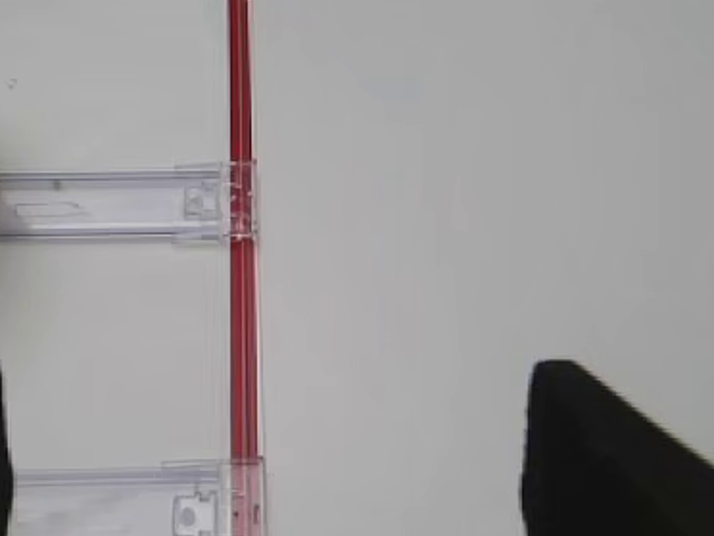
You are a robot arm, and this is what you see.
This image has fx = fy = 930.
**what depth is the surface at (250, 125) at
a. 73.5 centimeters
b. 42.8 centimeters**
b

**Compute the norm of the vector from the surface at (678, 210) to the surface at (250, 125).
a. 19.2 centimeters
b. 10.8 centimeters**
a

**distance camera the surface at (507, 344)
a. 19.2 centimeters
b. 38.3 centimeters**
b

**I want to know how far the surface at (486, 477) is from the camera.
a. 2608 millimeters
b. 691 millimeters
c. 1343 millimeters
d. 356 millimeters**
d

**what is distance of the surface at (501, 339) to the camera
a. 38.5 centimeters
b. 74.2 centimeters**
a

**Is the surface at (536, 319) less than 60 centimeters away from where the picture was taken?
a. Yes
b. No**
a

